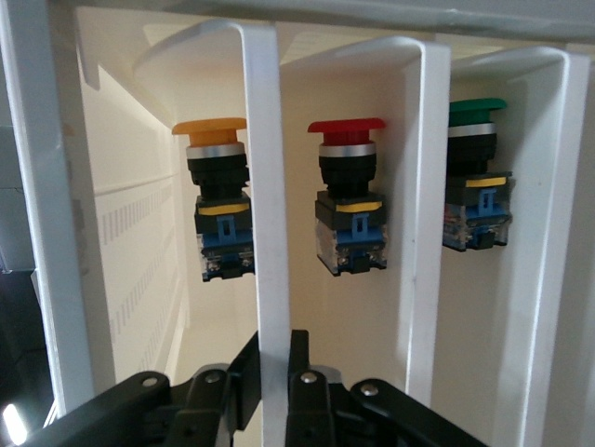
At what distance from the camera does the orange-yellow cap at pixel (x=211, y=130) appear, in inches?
Roughly 6.6 in.
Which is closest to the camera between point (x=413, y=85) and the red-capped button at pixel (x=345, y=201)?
Point (x=413, y=85).
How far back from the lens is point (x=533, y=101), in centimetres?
Roughly 16.7 cm.
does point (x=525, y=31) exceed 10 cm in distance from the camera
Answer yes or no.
Yes.
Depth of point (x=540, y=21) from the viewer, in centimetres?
Roughly 13.5 cm.
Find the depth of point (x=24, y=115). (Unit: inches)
Roughly 4.0 in.
